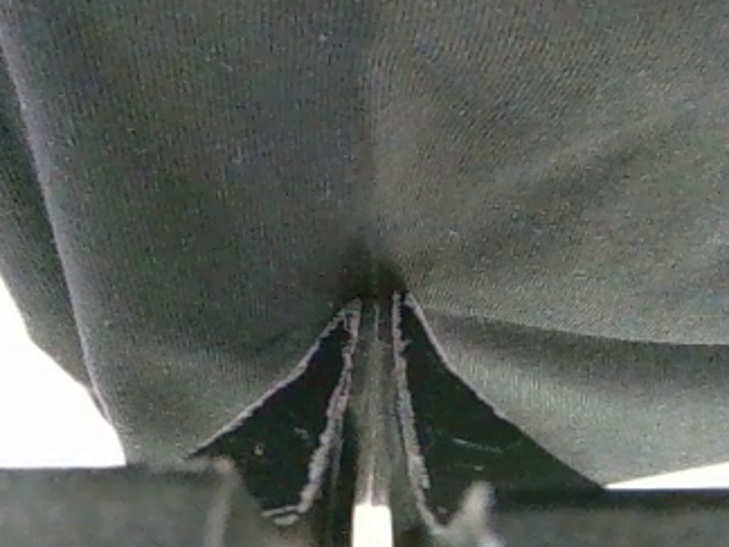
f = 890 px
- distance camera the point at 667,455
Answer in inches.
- I'd say 7.2 inches.
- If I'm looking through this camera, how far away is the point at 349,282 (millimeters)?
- Roughly 127 millimeters.
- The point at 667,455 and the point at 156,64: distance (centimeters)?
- Approximately 13.7 centimeters.
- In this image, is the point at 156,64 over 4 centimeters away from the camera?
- yes
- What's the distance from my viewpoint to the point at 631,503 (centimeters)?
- Roughly 3.4 centimeters.
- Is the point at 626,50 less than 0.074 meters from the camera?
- no
